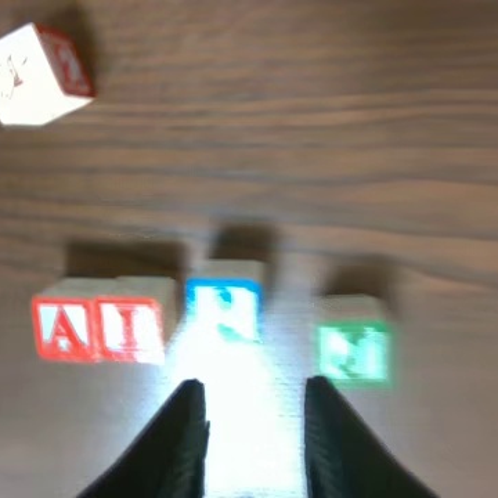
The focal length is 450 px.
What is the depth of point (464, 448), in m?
0.224
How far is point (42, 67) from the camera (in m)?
0.176
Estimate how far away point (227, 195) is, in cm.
20.9
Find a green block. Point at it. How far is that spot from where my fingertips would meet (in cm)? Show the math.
Where the fingertips would meet: at (248, 412), depth ≈ 9.5 cm
Green block: at (353, 340), depth ≈ 18.6 cm
Ahead = object depth − fingertip depth = 18.6 − 9.5 = 9.1 cm
Right of the fingertips ≈ 4.3 cm
Down from the fingertips ≈ 0.4 cm
Total distance = √(ahead² + right² + down²) = √(9.1² + 4.3² + 0.4²) = 10.1 cm
